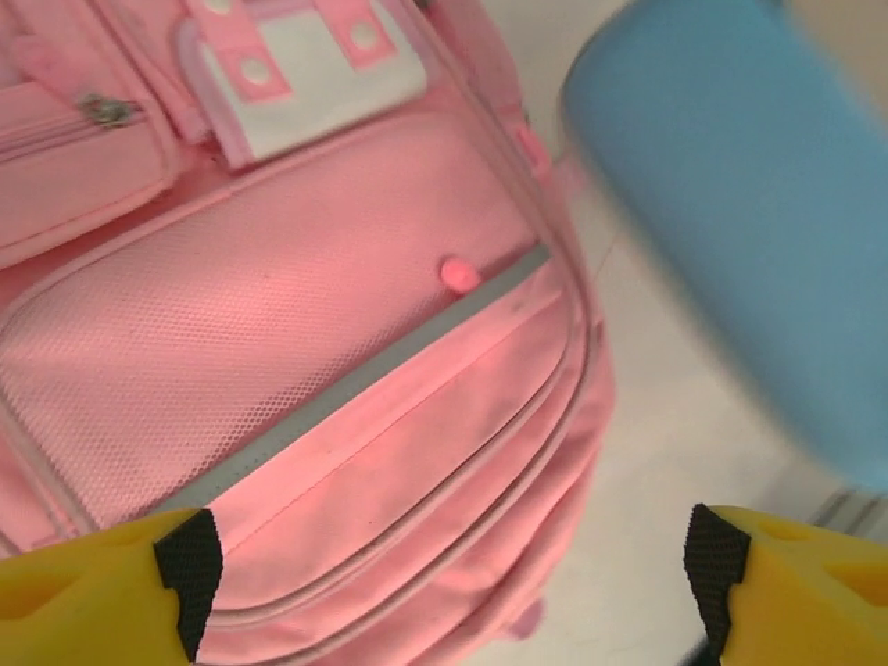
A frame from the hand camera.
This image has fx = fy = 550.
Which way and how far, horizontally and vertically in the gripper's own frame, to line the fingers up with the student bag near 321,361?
In the tool frame, pointing the fingers straight at the student bag near 321,361 calls for a shift of 2.0 inches left and 1.3 inches down.
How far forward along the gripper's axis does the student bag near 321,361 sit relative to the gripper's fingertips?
Measured along the approach axis, the fingertips are short of the student bag near 321,361 by 4.7 inches.
